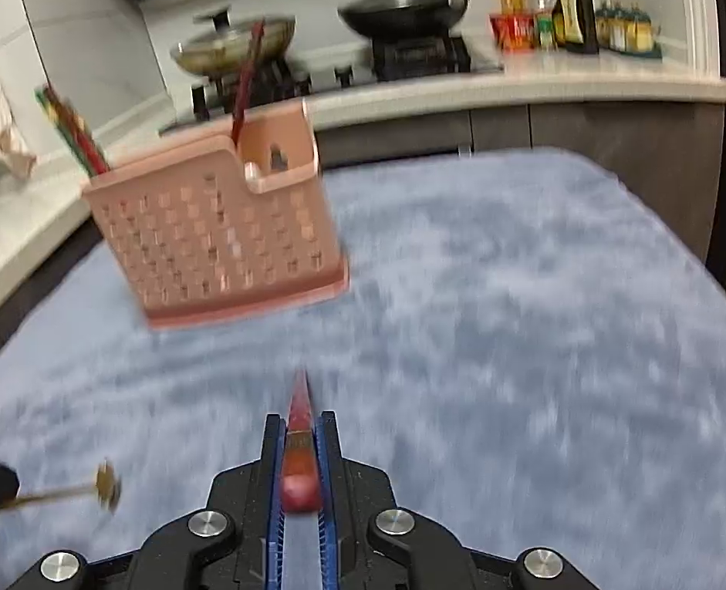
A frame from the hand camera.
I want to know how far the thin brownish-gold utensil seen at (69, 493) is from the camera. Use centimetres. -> 24.3 cm
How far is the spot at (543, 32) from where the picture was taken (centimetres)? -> 108.2 cm
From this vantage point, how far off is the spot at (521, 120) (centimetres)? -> 84.6 cm
